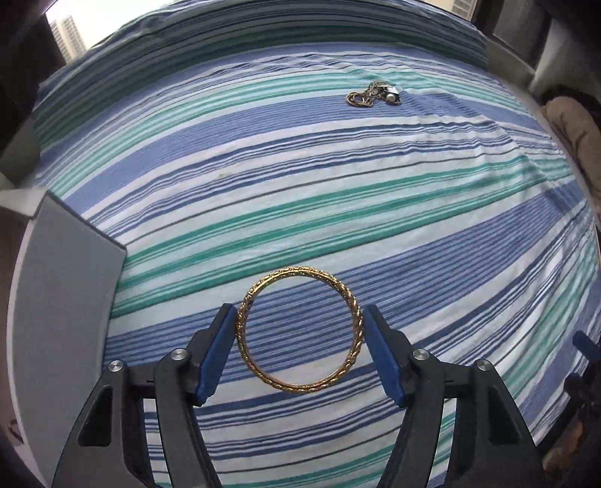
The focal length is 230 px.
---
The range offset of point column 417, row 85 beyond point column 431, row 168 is 6.0 centimetres.
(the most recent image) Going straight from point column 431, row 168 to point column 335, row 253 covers 13.7 centimetres.
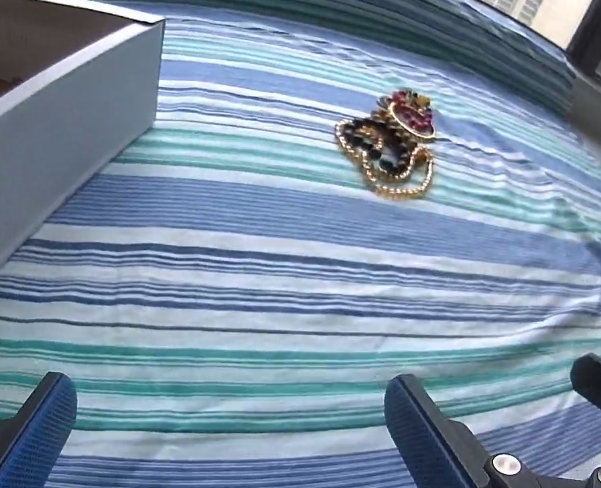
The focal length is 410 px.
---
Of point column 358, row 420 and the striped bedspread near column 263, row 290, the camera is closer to point column 358, row 420.
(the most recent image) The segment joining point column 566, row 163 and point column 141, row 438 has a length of 75.1 centimetres.
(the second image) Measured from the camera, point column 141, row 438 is 17.6 centimetres away.
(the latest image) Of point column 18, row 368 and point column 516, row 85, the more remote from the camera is point column 516, row 85.
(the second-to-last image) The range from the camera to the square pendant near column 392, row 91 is 23.0 centimetres.
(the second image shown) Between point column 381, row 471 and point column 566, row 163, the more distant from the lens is point column 566, row 163.
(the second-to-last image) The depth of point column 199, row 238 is 16.7 centimetres.
